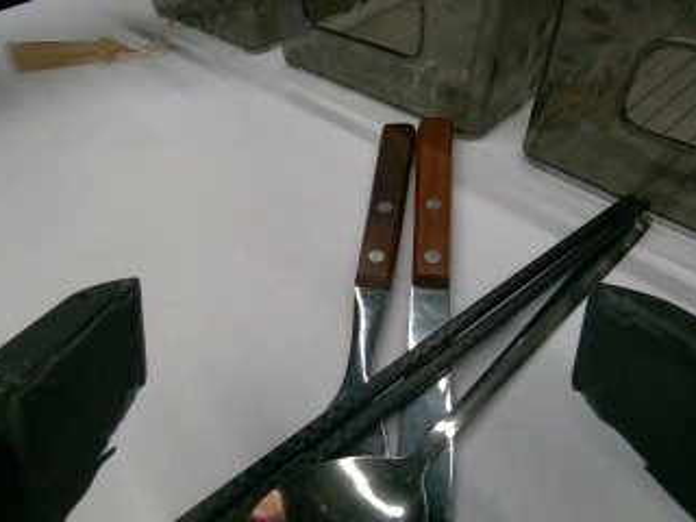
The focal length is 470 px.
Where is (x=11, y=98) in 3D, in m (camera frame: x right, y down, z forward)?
(-0.234, -0.113, 0.310)

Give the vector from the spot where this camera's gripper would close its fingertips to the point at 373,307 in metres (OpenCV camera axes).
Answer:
(0.009, 0.010, 0.052)

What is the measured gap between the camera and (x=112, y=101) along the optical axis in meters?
0.29

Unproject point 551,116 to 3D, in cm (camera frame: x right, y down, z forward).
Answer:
(8.0, -5.8, 19.4)

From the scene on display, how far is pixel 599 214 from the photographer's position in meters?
0.18

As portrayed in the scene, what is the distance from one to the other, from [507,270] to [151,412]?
133 mm

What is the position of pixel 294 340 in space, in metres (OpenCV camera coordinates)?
(-0.019, 0.027, 0.162)

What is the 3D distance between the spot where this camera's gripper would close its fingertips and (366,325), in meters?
0.05

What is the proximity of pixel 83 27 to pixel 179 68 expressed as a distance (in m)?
0.15

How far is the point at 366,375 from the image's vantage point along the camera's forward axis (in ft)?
0.49

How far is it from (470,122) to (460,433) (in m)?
0.15

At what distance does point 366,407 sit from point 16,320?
143 mm

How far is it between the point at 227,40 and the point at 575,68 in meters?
0.24

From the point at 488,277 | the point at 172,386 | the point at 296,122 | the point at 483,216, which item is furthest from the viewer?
the point at 296,122

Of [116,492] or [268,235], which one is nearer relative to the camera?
[116,492]

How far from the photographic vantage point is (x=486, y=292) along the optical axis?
172 mm

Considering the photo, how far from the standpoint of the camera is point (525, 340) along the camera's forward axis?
0.15 m

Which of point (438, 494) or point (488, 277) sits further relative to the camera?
point (488, 277)

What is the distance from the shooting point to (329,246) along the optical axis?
191mm

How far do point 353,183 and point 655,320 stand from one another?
0.515 feet

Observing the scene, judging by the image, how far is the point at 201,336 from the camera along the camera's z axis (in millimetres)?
166

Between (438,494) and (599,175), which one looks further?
(599,175)

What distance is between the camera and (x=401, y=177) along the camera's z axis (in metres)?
0.20

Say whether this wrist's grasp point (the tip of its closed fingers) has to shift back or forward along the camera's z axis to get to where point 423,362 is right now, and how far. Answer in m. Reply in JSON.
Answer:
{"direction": "forward", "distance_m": 0.035}

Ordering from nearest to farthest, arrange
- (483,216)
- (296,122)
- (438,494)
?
(438,494) < (483,216) < (296,122)

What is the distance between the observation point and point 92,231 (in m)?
0.21

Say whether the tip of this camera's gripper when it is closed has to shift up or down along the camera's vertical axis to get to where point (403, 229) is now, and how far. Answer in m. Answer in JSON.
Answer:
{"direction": "up", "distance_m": 0.019}
